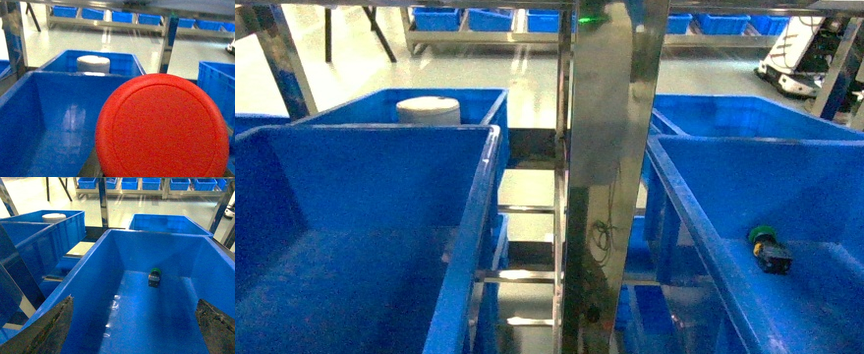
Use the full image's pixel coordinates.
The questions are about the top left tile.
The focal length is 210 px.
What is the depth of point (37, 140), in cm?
54.0
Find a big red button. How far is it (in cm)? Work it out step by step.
Location: (162, 137)
Opposite edges: (95, 137), (227, 137)
Apparent size = 227 - 95 = 132 px
Real size ≈ 4.1 cm
Distance from the camera = focal length * real size / apparent size = 210 * 4.1 / 132 = 6.5 cm
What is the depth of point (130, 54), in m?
0.99
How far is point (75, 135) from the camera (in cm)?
58.1
